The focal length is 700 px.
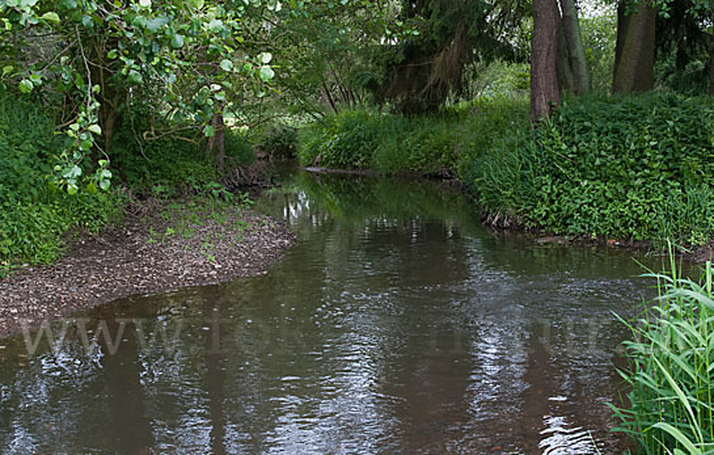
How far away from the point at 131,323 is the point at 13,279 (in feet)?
5.06

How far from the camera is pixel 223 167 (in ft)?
56.1

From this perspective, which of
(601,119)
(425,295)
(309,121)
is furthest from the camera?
(309,121)

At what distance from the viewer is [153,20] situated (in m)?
4.79

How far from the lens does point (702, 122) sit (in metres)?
10.3

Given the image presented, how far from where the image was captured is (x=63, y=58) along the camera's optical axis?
20.2 ft

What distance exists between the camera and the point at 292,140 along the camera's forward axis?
3303 centimetres

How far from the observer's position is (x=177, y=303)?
7.73 meters

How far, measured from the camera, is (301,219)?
1456 cm

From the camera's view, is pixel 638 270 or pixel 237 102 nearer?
pixel 638 270

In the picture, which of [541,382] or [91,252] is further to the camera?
[91,252]

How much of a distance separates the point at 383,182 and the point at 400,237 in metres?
10.3

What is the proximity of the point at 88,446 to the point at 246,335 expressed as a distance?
7.81ft

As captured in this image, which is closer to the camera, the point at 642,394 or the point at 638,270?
the point at 642,394

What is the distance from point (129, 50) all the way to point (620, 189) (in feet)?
25.1

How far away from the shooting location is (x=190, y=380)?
221 inches

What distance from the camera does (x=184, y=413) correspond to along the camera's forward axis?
5006mm

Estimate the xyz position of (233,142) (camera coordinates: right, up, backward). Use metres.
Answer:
(-3.37, 2.33, -19.17)

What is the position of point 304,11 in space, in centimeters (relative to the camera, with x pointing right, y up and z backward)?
(-71, 293, -950)

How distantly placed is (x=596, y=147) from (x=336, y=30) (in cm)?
462

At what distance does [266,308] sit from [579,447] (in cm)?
406

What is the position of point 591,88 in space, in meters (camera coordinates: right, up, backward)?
(5.27, 3.12, -15.67)

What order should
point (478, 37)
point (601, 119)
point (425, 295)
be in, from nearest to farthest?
1. point (425, 295)
2. point (601, 119)
3. point (478, 37)
